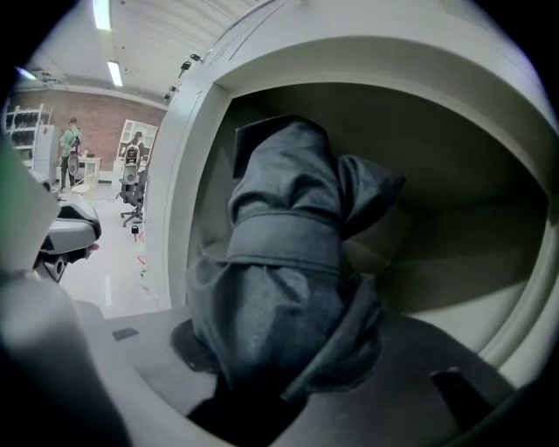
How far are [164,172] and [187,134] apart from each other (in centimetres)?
8.8

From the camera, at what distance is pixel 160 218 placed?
0.15 meters

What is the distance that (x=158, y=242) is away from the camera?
16.9 cm

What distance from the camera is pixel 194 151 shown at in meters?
0.11

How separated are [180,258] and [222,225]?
0.09 meters

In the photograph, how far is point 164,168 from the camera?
0.482 feet

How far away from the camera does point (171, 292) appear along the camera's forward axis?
0.524 ft

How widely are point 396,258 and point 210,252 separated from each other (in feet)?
1.42

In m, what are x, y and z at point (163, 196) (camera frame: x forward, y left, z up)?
(0.142, 0.157, 0.040)

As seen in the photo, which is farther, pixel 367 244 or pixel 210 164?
pixel 367 244

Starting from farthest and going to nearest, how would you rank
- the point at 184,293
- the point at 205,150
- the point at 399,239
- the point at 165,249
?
the point at 399,239 → the point at 184,293 → the point at 165,249 → the point at 205,150

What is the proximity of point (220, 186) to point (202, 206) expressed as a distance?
1.59 inches

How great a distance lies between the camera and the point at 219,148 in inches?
6.02

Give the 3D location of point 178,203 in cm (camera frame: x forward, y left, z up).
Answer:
(12.2, 11.1, 2.4)

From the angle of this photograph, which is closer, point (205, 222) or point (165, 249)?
point (165, 249)

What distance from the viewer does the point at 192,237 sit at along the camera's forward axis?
7.32 inches

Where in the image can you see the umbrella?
(280, 289)

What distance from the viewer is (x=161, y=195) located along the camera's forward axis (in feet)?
0.50
